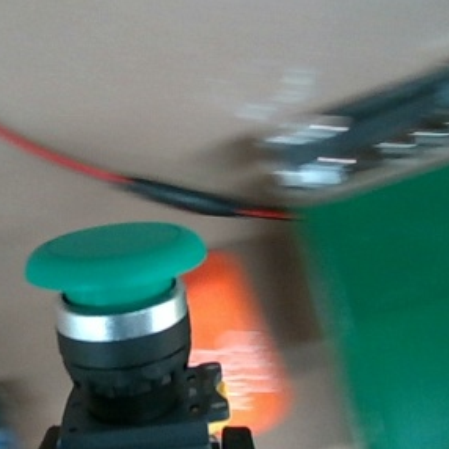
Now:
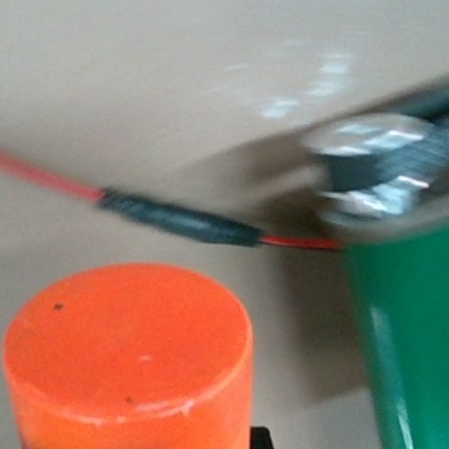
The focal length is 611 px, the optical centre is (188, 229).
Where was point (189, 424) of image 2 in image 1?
moved
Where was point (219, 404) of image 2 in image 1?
moved
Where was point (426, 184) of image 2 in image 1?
[354, 161]
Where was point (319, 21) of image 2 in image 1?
[284, 44]
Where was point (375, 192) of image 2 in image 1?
[314, 169]
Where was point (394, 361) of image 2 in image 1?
[336, 293]
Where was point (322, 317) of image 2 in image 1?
[297, 274]
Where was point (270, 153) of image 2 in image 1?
[250, 145]
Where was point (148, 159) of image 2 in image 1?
[157, 151]
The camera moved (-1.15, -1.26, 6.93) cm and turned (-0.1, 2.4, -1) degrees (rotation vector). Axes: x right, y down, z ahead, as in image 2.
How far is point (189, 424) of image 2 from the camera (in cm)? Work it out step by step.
In image 1: it moved, so can't triangulate
Estimated depth ≈ 10.6 cm
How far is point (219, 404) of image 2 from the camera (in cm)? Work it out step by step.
In image 1: it moved, so can't triangulate
Estimated depth ≈ 10.8 cm
